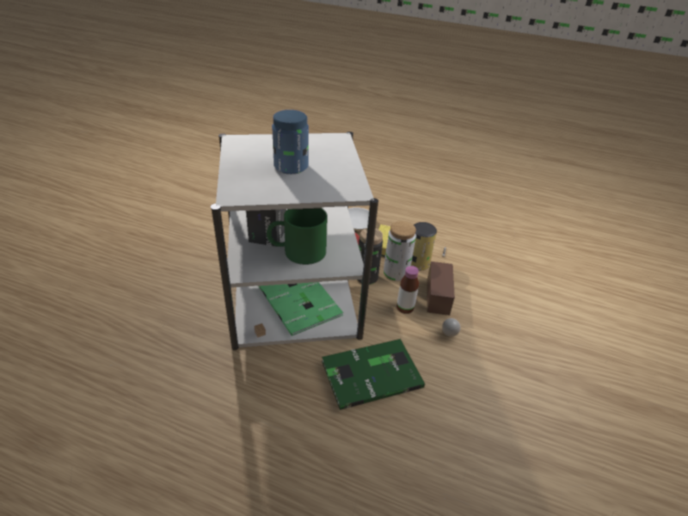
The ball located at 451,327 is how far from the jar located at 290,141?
Approx. 55.2 cm
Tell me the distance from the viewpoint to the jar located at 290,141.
Approx. 88.8 cm
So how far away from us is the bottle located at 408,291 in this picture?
Approx. 113.7 cm
